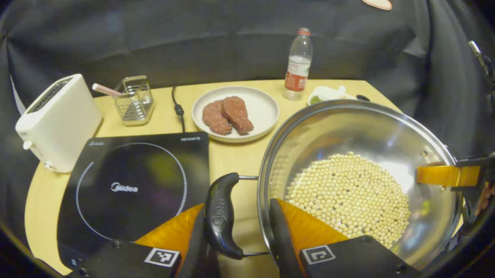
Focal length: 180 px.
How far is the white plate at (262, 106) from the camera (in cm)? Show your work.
Real size ≈ 20.7 cm
Edge pixels: (192, 114), (278, 114)
Apparent size = 278 − 192 = 86 px
Distance from the camera = focal length × real size ÷ apparent size = 180 × 20.7 ÷ 86 = 43.3 cm
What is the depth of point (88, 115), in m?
0.368
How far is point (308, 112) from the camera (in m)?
0.206
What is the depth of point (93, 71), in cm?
47.2
